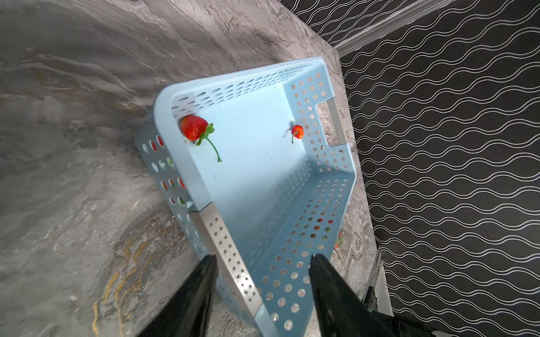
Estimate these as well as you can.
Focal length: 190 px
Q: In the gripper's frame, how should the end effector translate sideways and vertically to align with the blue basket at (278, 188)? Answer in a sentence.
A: Move the gripper 0.02 m to the right and 0.09 m down.
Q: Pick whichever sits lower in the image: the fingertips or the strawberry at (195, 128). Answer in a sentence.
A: In the image, the fingertips appear lower than the strawberry at (195, 128).
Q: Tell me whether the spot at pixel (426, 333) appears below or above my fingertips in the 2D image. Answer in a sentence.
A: In the 2D image, the spot at pixel (426, 333) is below the fingertips.
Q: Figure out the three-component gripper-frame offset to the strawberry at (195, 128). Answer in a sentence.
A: The three-part move needed to put the fingertips on the strawberry at (195, 128) is 0.07 m to the left, 0.03 m up and 0.12 m forward.
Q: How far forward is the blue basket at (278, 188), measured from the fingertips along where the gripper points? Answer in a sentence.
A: The approach depth from the fingertips to the blue basket at (278, 188) is about 0.19 m.
